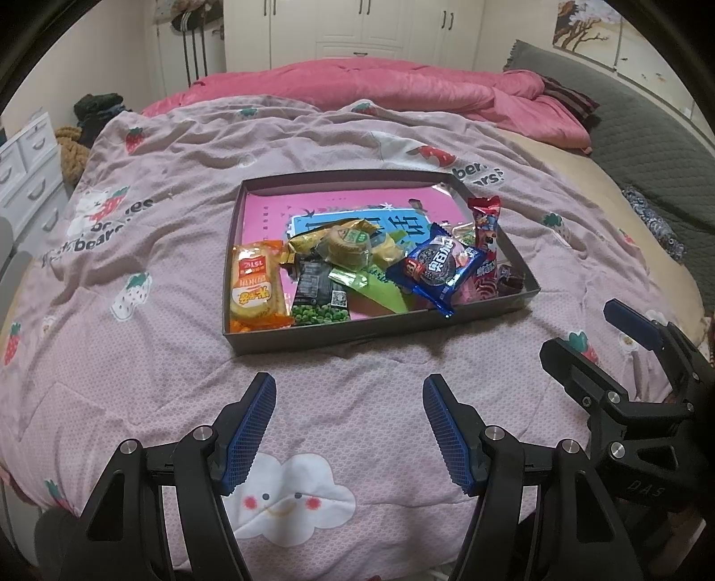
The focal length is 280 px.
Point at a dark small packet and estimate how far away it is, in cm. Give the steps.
Location: (321, 299)
Endpoints: (296, 291), (343, 286)
Span in pixels = √((343 - 296)² + (291 - 286)²) = 47 px
Physical span ≈ 3.9 cm
Distance from the camera = focal length × physical span / span in pixels = 280 × 3.9 / 47 = 23.2 cm
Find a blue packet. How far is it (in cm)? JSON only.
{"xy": [435, 269], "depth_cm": 20.9}
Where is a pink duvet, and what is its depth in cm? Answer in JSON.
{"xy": [510, 99], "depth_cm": 76.4}
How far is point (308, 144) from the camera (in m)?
0.415
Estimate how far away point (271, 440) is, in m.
0.171
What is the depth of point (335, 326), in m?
0.199
